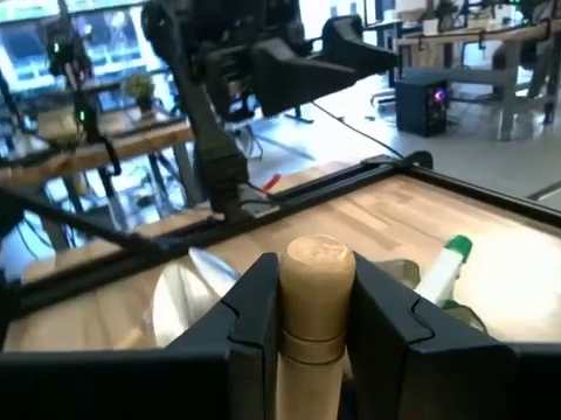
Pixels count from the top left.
The straight-line distance between the spot at pixel 336,342 and the green spray bottle located at 440,271 is 15.9cm.
The straight-line distance between the light wooden tool handle located at 316,296 and the table located at 516,263 is 49.4cm.
The straight-line distance between the spot at pixel 206,134 and the spot at pixel 109,113 is 194.0cm.
The straight-line distance between the spot at pixel 426,91 and the spot at pixel 194,70 is 329.2cm.
The straight-line distance between the spot at pixel 182,232 and the spot at pixel 129,176 is 267.8cm.
Along the camera's viewing axis, the green spray bottle located at 440,271 is 22.6cm out.
Between the spot at pixel 336,342 and the table located at 516,263, the more distant from the lens is the table located at 516,263.
